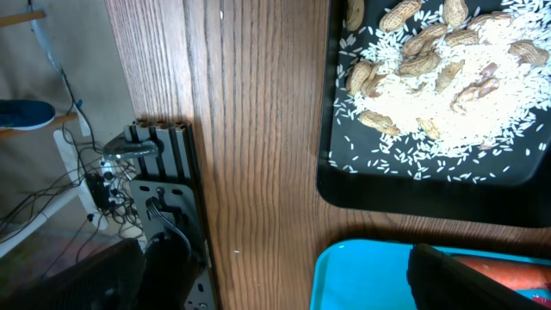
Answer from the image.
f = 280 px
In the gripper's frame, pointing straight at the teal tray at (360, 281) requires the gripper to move down.
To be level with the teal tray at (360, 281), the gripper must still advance 0.15 m.
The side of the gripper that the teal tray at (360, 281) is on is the right.
